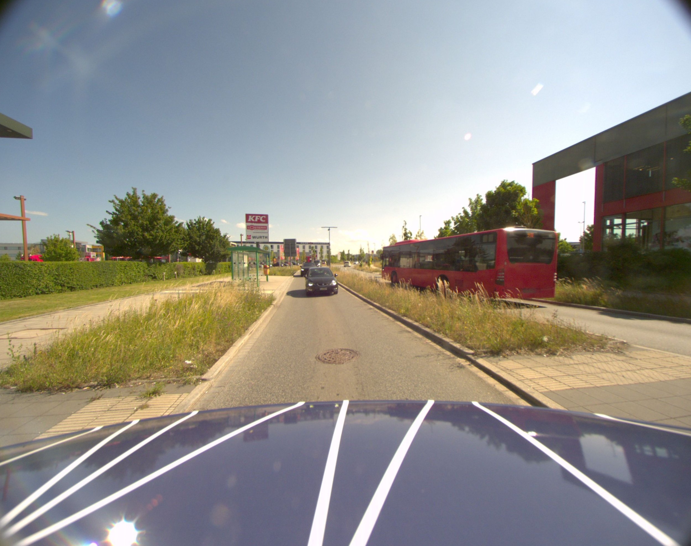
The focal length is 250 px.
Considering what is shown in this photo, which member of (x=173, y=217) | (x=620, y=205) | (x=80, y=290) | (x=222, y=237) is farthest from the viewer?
(x=222, y=237)

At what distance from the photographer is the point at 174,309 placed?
24.4 ft

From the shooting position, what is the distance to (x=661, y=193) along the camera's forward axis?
701 inches

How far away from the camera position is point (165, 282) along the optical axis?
17808mm

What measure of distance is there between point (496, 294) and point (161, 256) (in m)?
21.7

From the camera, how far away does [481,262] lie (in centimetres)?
946

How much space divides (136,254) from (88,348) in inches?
710

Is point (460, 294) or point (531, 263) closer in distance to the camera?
point (531, 263)

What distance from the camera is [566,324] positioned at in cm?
686

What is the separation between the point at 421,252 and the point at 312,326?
42.4ft

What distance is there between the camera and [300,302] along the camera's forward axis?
11.6m

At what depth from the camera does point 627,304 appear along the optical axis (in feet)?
27.6

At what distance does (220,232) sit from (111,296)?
18.9 meters

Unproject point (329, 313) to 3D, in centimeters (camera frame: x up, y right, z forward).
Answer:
(-144, -56, 896)

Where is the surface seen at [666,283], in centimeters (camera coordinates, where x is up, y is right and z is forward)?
(-54, 1569, 1222)

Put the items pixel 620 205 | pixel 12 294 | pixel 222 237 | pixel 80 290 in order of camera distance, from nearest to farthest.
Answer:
1. pixel 12 294
2. pixel 80 290
3. pixel 620 205
4. pixel 222 237

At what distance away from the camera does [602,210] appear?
2137 cm

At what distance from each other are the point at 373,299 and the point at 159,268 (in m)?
17.2

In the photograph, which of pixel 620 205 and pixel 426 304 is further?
pixel 620 205

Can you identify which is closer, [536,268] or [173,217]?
[536,268]

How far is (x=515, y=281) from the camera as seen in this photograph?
26.3 feet

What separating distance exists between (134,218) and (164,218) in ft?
6.23

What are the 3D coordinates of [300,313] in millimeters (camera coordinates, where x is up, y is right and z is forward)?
(-1494, -1656, 9267)
